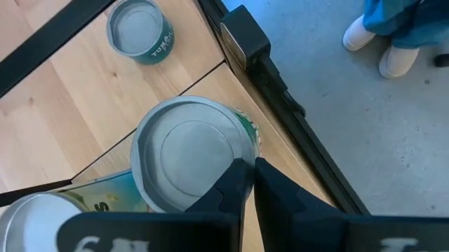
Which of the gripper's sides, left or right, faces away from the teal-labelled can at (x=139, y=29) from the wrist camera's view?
right
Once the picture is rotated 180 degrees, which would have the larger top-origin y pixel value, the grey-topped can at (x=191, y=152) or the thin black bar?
the thin black bar
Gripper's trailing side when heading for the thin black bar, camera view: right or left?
right
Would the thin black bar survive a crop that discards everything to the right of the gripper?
yes
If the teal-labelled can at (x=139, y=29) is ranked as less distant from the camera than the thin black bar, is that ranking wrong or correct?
wrong
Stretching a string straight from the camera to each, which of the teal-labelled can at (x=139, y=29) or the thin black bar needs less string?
the thin black bar
